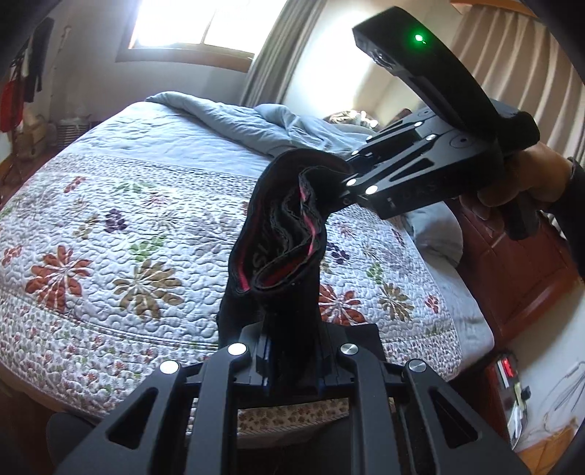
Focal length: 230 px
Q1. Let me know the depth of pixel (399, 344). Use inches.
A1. about 18.7 inches

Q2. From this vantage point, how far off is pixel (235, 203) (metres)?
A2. about 0.634 metres

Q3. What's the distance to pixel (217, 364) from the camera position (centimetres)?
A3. about 7.0 centimetres

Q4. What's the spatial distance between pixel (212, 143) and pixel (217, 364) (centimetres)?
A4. about 107.4 centimetres

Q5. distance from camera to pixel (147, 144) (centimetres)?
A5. about 72.9 centimetres

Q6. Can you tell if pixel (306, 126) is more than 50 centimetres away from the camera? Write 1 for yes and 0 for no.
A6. 1

